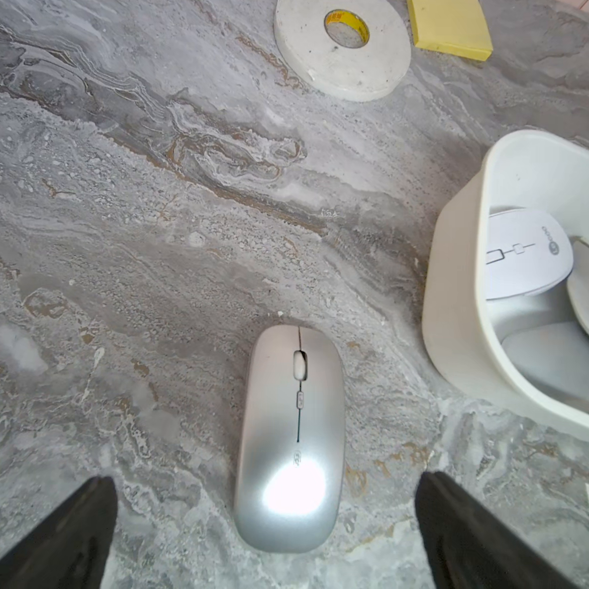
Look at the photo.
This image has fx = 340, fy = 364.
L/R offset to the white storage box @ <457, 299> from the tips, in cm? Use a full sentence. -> With respect to the gripper tips, the lateral displacement of the white storage box @ <457, 299> is 10.6 cm right.
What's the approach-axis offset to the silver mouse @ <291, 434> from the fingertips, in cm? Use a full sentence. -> The approach-axis offset between the TCP and the silver mouse @ <291, 434> is 5.9 cm.
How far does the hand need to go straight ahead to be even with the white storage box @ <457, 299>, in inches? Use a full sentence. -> The remaining forward travel before the fingers are even with the white storage box @ <457, 299> is 4.1 in.
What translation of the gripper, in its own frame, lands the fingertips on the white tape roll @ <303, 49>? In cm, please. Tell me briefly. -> You'd move 3.0 cm right, 13.0 cm up and 26.2 cm forward.
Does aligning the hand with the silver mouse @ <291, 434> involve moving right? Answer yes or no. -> yes
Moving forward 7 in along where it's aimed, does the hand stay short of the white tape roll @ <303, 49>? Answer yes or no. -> yes
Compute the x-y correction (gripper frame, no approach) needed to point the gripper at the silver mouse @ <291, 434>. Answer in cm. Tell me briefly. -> Move 1.2 cm right and 4.7 cm down.
